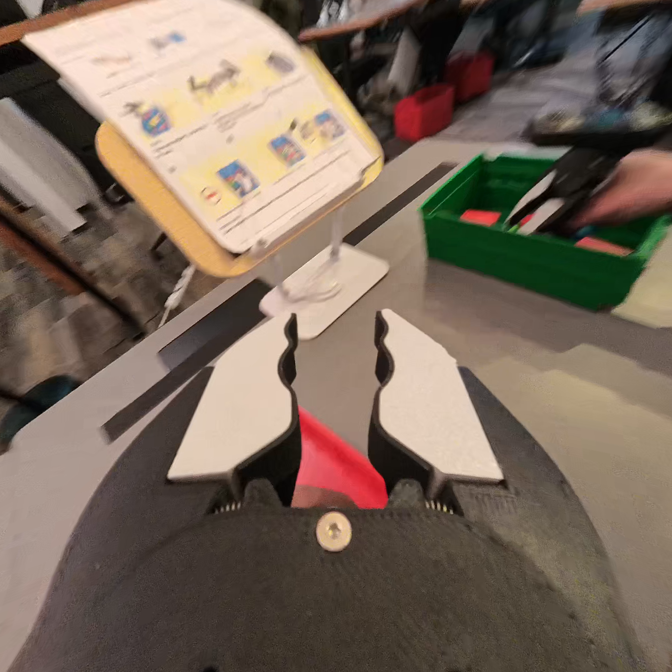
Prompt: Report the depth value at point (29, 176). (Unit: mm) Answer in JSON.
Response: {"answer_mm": 2612}

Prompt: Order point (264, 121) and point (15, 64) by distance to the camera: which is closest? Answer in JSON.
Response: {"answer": "point (264, 121)"}

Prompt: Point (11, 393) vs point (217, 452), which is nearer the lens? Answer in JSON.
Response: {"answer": "point (217, 452)"}

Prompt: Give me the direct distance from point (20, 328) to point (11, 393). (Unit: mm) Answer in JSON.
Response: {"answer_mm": 1193}

